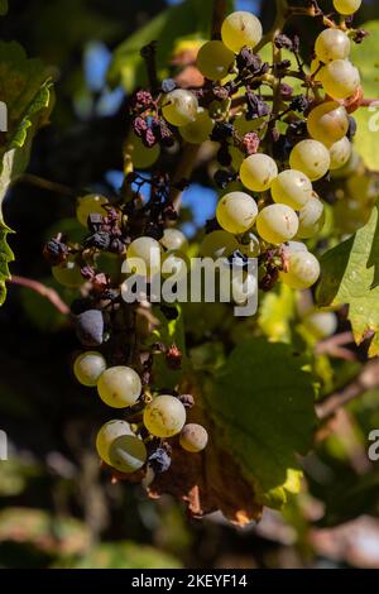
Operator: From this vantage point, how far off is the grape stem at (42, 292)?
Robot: 0.505m
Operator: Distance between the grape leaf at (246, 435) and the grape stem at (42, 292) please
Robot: 0.091m
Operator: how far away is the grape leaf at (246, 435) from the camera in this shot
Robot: 0.486m
